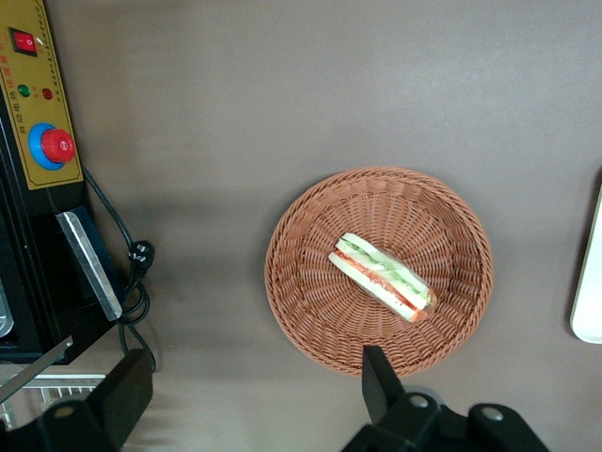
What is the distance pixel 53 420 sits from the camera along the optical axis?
98mm

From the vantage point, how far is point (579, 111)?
17.77 inches

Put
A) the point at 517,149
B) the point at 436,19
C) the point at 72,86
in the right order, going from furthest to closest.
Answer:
the point at 72,86, the point at 517,149, the point at 436,19

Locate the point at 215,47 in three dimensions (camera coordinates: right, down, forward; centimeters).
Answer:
(-11.4, -23.9, 47.3)

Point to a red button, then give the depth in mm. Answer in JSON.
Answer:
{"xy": [53, 145], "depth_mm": 457}

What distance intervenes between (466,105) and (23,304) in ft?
1.93

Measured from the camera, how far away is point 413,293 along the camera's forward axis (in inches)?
15.94

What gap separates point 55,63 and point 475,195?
58.5cm

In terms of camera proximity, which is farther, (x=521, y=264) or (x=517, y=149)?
(x=521, y=264)

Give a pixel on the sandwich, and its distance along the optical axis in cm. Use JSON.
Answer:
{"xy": [380, 277], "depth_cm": 42.8}

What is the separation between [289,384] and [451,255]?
32.6 cm

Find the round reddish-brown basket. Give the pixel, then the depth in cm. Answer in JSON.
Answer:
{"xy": [310, 319], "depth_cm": 53.2}

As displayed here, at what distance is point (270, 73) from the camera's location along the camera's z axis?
1.557ft

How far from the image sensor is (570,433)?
568mm

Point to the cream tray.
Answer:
(590, 293)

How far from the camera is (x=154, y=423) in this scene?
0.64m

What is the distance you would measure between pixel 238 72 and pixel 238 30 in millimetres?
51

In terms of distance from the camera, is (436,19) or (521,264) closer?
(436,19)

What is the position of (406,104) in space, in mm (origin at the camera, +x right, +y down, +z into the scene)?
(133, -162, 468)

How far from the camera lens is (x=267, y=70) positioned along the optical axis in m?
0.47

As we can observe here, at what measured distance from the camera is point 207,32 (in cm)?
46.9
